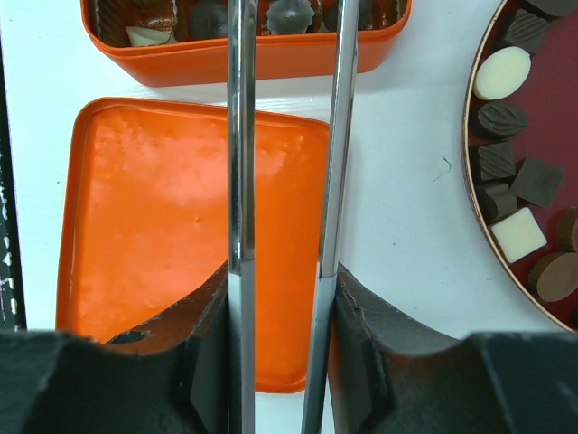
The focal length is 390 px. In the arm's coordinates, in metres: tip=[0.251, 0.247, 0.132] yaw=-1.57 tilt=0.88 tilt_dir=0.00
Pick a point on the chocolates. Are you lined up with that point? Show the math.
Chocolates: at (537, 181)
Spot straight below the gripper: (283, 241)
Error right in the picture ≈ 0.162 m
Error up in the picture ≈ 0.040 m
Picture right, in the arm's axes = (cos(yaw), sin(yaw)) = (cos(-1.57), sin(-1.57)) = (0.001, -1.000)
Picture up, in the arm's axes = (-sin(yaw), cos(yaw)) = (1.000, 0.001)
Move = error right × picture right + error up × picture up = 0.162 × (0.001, -1.000) + 0.040 × (1.000, 0.001) = (0.040, -0.162) m
New position = tip + move = (0.251, 0.247) + (0.040, -0.162) = (0.291, 0.085) m
Distance to move = √(0.040² + (-0.162)²) = 0.167 m
Lined up (within 0.02 m)? 0.167 ≥ 0.02, so no
